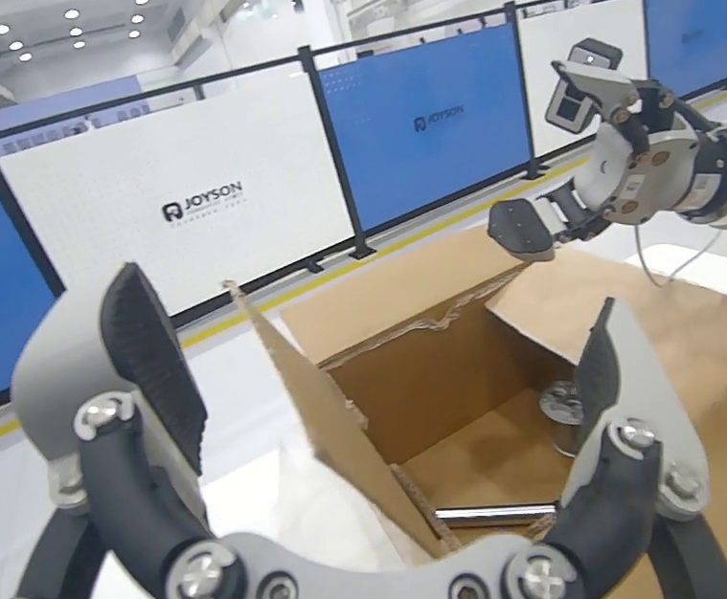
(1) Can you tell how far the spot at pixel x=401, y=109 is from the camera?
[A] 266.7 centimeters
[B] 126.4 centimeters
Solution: [A]
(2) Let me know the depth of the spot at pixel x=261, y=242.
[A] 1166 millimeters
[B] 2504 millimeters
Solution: [B]
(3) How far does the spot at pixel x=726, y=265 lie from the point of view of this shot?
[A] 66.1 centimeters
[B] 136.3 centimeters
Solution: [A]
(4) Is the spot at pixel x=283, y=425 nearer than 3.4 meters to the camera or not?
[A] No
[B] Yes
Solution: [B]
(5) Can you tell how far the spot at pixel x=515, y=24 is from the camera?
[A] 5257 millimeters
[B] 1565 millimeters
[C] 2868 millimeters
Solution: [C]
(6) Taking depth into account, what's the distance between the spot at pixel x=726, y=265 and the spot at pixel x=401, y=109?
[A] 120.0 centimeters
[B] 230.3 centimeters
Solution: [B]
